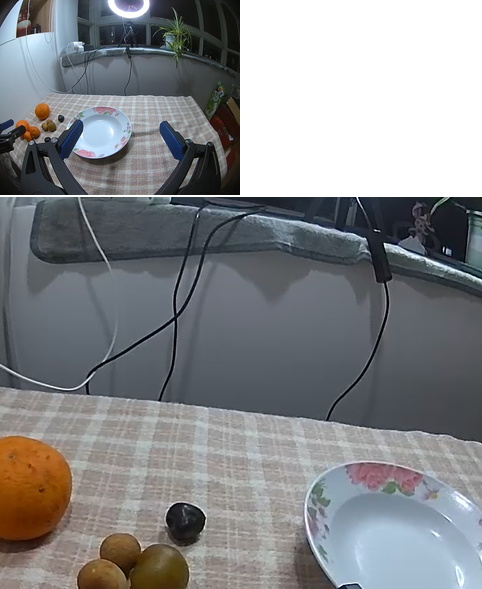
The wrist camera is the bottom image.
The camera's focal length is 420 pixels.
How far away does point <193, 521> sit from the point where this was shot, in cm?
Somewhere near 26.3 centimeters.

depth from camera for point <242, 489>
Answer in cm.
I'd say 32.6 centimeters.

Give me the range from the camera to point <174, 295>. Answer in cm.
53.3 centimeters.

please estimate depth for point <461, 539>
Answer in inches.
The depth is 11.6 inches.

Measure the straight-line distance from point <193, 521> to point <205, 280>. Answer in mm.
Around 354 millimeters.

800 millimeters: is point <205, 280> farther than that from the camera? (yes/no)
no

